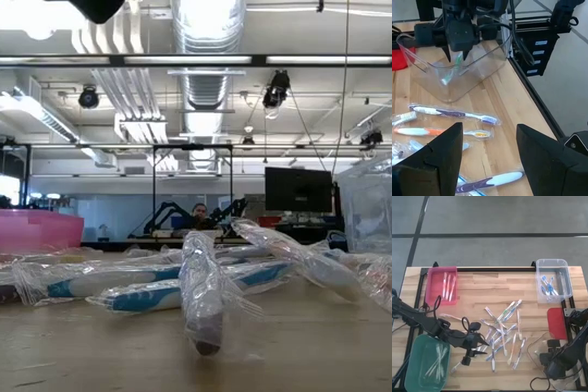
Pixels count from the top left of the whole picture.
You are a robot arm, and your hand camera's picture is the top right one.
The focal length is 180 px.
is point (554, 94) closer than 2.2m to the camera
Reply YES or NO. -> YES
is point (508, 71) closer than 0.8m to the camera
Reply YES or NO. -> YES
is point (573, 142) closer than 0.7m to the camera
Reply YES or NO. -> YES
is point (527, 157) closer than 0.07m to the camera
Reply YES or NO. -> NO
